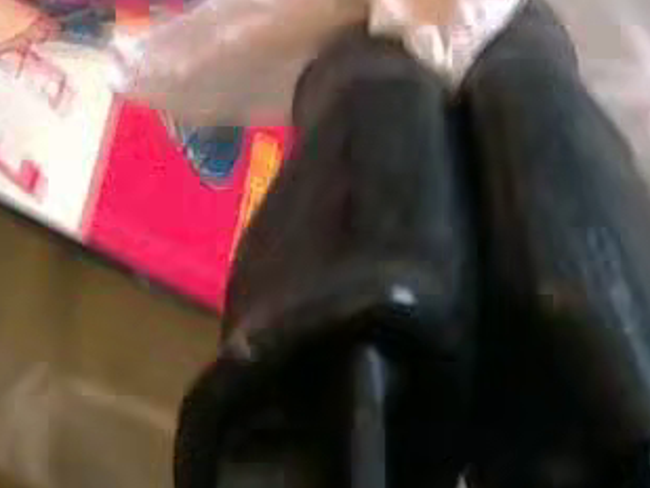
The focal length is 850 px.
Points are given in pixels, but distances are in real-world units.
I'm wondering how far the spot at 205,205 is from the spot at 76,444.
=> Approximately 6.5 cm
what depth is the spot at 49,400 at
=> Approximately 19.8 cm
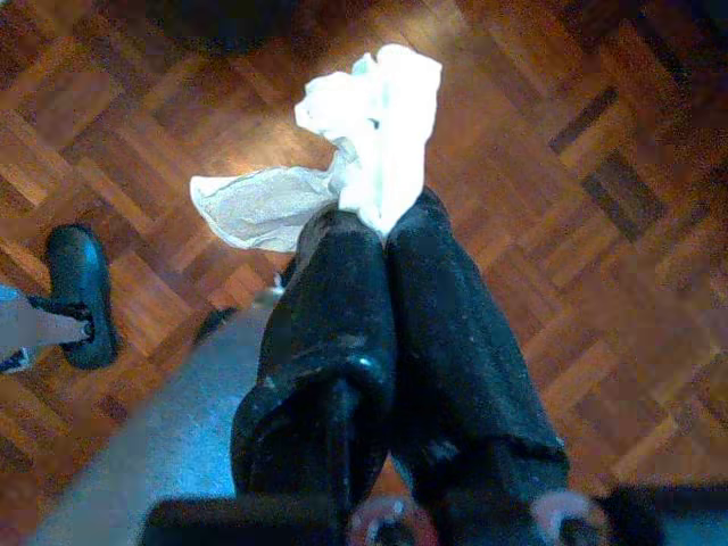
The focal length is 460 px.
I'm wondering how far the crumpled white tissue located at 353,147 is from the wooden floor located at 593,138.
=> Approximately 68.6 cm
what depth is the spot at 628,182 at
=> Approximately 66.9 cm
